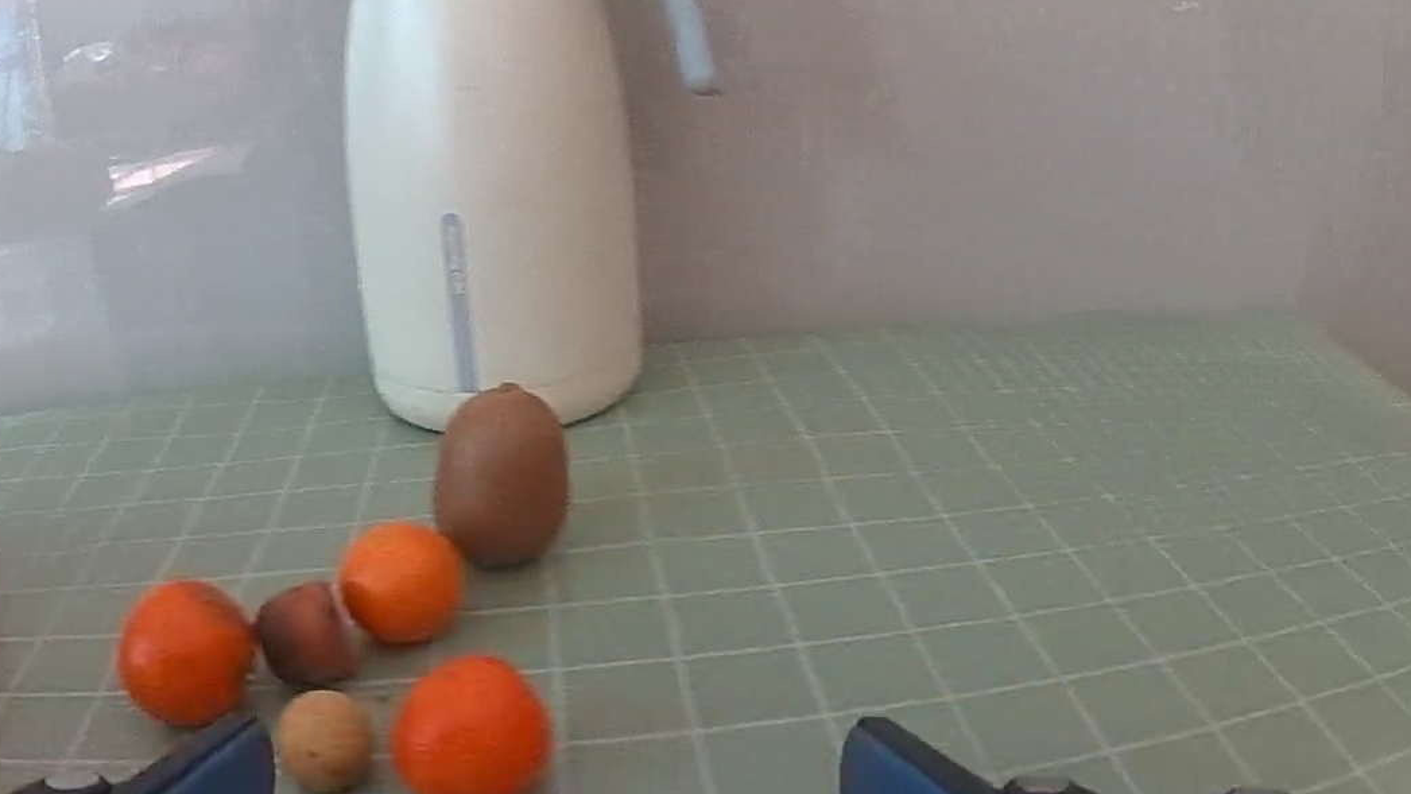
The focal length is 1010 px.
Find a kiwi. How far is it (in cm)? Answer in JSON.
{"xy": [504, 456], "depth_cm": 32.0}
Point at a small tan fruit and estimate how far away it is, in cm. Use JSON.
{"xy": [325, 735], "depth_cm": 24.5}
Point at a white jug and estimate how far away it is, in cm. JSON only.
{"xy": [483, 90], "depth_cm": 37.8}
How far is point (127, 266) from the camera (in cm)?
52.6
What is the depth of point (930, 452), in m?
0.397
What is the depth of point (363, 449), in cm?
44.1
